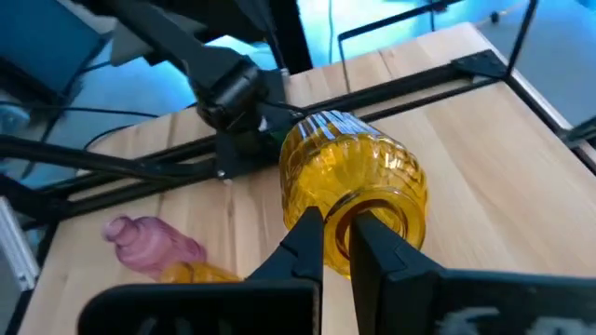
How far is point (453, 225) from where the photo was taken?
0.301 m

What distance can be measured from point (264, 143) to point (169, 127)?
244 millimetres

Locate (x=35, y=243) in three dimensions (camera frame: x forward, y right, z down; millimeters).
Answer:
(481, -433, 123)

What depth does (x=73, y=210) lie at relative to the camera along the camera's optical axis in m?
0.500

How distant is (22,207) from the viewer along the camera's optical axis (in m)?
0.460

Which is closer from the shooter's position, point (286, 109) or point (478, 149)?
point (478, 149)

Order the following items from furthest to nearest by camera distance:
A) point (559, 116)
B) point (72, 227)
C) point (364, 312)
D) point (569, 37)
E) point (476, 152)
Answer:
point (569, 37) → point (72, 227) → point (559, 116) → point (476, 152) → point (364, 312)

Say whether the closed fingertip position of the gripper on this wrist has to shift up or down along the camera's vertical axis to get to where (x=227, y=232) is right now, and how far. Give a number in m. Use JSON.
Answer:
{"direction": "down", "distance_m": 0.071}

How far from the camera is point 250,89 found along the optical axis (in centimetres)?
36.8

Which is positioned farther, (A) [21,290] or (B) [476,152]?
(A) [21,290]

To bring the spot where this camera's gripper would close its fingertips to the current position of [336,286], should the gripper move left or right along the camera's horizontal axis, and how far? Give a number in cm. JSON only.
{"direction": "right", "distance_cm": 2.6}

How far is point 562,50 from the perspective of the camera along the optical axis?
5.089ft

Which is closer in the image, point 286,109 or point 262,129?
point 262,129

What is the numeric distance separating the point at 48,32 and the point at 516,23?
3304 millimetres

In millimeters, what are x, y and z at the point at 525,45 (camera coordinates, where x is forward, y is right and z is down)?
(1640, 1217, -672)

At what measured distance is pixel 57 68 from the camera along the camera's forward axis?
2394 mm

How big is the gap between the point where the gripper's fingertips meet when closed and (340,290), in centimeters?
25.7

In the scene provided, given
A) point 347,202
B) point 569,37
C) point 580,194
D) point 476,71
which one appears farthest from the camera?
point 569,37

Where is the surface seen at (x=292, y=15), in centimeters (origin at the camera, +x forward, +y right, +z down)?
(69.7, -2.6, -35.3)

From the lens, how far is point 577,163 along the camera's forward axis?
0.995 feet

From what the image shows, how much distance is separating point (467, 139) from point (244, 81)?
0.273m

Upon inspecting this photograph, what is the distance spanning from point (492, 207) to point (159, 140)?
53.9 cm

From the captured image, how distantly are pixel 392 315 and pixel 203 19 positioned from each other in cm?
15.9

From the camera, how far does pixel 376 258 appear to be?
6.7 centimetres

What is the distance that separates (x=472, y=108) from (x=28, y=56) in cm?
304.7

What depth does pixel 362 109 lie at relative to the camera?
0.467m

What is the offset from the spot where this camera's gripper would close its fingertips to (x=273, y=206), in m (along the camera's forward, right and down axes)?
(0.310, -0.053, 0.035)
